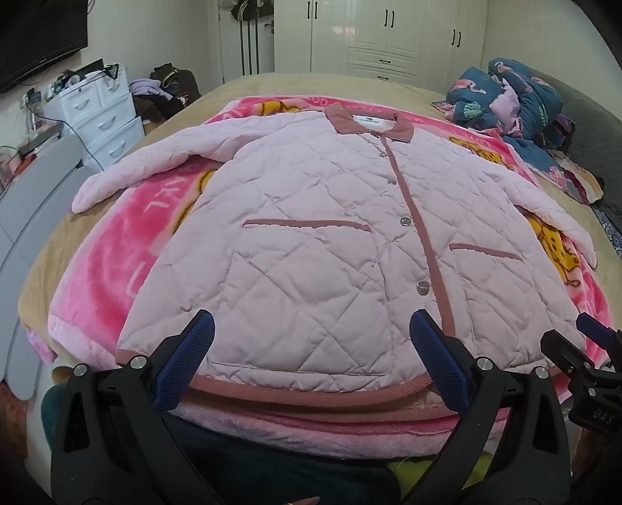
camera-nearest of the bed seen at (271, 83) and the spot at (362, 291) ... spot at (362, 291)
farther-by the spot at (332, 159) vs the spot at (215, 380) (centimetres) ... 23.8
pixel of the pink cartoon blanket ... (128, 248)
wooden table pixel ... Wooden table not found
